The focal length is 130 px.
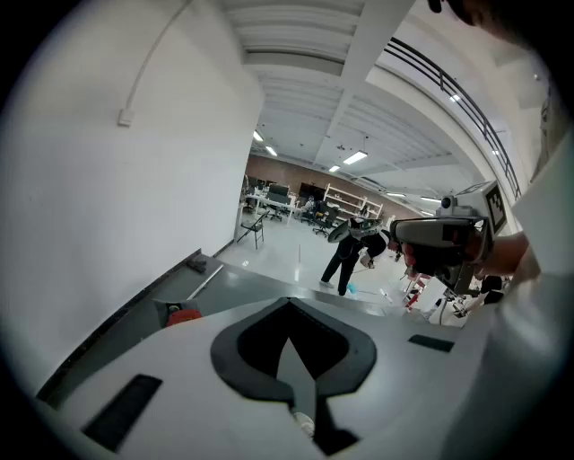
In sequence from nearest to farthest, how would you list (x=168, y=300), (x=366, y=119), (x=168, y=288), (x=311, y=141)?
(x=168, y=300) → (x=168, y=288) → (x=366, y=119) → (x=311, y=141)

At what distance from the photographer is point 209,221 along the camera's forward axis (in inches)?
66.44

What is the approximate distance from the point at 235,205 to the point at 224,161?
0.911 m

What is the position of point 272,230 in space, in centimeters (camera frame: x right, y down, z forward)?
(-44.8, -0.8, 408.1)

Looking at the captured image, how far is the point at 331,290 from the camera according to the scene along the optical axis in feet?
7.219

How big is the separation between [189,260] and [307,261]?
7.338ft

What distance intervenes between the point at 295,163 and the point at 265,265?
4.372 metres

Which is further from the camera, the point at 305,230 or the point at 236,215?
the point at 305,230

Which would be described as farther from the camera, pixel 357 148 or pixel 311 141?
pixel 311 141

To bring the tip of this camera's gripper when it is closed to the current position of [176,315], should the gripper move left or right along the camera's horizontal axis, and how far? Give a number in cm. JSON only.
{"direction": "left", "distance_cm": 55.4}

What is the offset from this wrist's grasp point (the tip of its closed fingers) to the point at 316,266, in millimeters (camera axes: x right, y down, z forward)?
(627, 724, 2748)

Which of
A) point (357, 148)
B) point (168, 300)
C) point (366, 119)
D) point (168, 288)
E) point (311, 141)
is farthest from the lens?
point (311, 141)

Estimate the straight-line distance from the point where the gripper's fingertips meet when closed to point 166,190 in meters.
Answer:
1.330

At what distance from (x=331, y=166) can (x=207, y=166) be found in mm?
4789

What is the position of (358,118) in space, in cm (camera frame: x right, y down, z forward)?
(132.2, -209.0, 191.1)

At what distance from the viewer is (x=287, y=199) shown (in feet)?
14.630

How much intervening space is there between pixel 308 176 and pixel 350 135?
2.669m

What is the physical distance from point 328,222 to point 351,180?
2.046 metres

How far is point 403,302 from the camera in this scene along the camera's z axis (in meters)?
2.254

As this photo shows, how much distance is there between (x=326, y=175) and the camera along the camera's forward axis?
5181 mm

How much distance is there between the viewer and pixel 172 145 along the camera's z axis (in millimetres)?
781

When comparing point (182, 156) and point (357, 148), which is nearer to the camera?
point (182, 156)

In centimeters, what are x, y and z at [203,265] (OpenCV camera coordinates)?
(-98.8, 41.0, 142.5)

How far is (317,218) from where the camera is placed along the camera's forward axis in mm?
5565

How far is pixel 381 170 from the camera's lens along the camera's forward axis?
384.6cm

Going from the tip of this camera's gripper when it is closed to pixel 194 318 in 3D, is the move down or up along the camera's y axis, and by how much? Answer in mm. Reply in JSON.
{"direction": "down", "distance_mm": 378}

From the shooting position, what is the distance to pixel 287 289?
5.112 ft
